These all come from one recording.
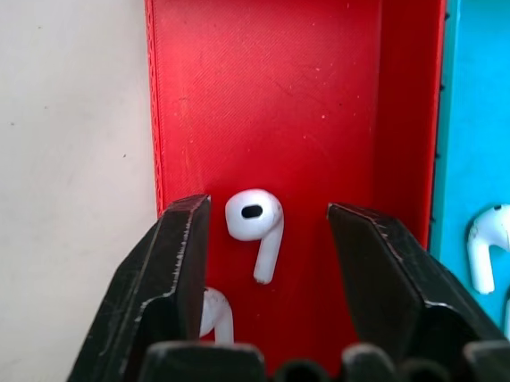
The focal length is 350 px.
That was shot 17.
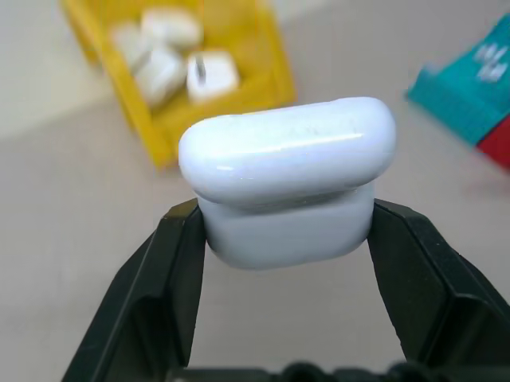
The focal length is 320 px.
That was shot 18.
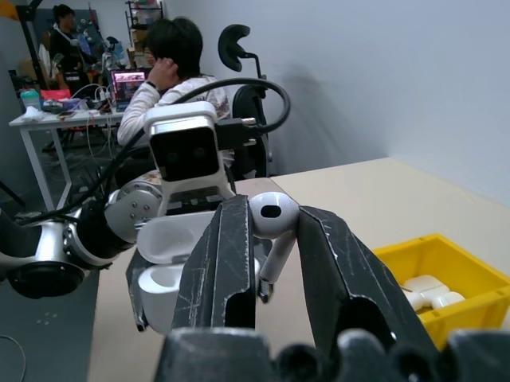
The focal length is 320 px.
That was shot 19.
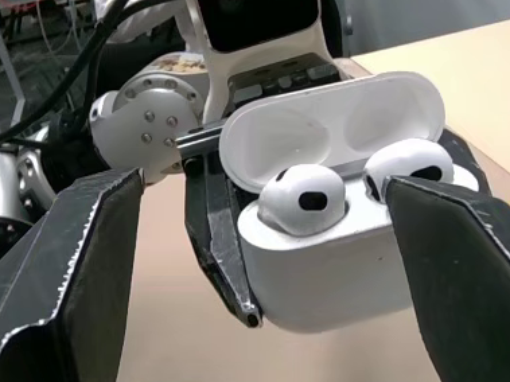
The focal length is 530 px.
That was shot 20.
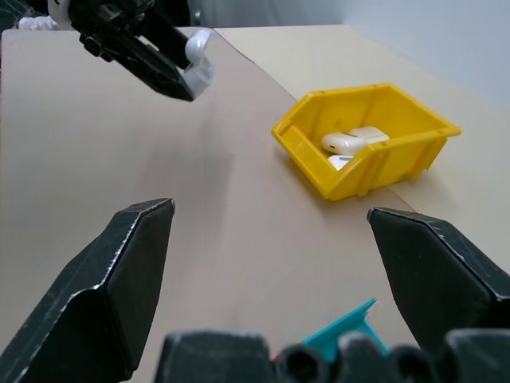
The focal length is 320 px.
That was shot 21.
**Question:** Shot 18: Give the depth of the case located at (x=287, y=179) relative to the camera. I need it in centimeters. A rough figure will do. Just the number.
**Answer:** 7

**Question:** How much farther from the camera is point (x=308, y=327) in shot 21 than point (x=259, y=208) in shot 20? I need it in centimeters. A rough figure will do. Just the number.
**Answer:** 11

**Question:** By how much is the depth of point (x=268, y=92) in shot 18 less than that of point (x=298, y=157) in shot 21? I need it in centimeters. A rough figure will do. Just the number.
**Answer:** 12

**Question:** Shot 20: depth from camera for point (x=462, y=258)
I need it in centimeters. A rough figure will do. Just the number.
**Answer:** 8

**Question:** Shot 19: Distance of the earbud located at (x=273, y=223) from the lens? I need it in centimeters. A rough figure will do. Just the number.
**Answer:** 9

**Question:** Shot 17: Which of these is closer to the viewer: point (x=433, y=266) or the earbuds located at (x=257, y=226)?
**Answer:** point (x=433, y=266)

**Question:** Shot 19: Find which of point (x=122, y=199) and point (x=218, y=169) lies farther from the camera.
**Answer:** point (x=122, y=199)

